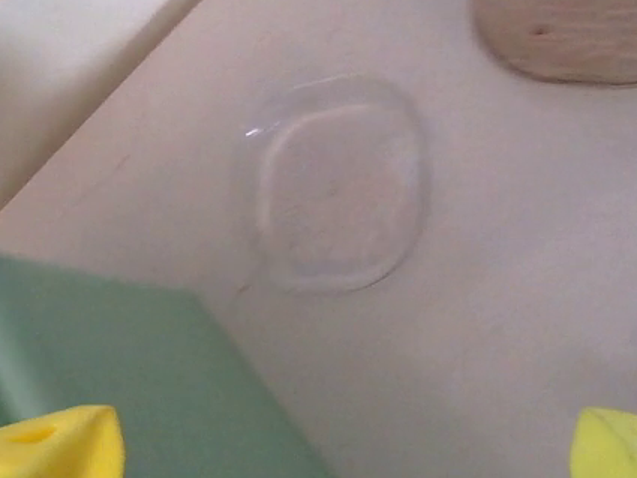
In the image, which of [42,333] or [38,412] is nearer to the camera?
[38,412]

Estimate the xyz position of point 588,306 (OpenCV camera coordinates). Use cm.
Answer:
(14.3, 3.6, 30.7)

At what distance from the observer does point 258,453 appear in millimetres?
324

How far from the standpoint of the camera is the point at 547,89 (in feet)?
1.09

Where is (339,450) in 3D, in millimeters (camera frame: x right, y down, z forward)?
(13, 131, 366)

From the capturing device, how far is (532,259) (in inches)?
12.79

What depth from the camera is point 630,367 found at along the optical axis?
29.4cm

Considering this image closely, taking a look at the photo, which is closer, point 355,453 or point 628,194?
point 628,194

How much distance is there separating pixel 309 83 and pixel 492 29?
131mm

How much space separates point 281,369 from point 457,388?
0.395 feet

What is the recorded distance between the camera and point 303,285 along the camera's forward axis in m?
0.40

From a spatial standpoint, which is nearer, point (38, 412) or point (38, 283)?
point (38, 412)

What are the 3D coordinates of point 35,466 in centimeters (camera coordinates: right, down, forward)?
(-3.4, 2.8, 7.3)

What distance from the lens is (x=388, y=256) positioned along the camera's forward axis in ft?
1.21

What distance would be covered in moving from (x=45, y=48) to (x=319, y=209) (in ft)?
0.86

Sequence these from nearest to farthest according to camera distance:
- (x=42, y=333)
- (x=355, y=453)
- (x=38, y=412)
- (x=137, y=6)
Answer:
(x=38, y=412), (x=42, y=333), (x=355, y=453), (x=137, y=6)

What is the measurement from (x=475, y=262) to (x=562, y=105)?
4.03 inches

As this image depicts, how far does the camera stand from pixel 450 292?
34.5 cm

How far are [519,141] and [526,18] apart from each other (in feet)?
0.24

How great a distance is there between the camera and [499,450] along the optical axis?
12.59 inches

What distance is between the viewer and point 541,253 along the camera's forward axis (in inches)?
12.72

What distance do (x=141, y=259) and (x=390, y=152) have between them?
22.2 centimetres

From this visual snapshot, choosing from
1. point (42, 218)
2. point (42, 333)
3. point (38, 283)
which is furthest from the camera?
point (42, 218)
